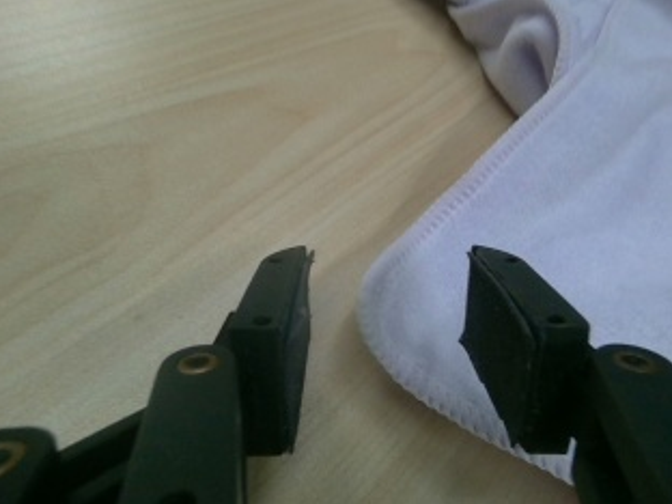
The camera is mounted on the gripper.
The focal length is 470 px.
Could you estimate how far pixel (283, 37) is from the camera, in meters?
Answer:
0.179 meters
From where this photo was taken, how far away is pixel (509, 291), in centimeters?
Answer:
8.1 centimeters
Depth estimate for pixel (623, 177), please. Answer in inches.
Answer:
6.5 inches
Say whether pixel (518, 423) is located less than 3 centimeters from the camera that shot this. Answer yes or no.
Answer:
no
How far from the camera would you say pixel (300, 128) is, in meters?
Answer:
0.157 meters
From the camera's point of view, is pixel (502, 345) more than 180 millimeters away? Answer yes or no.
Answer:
no
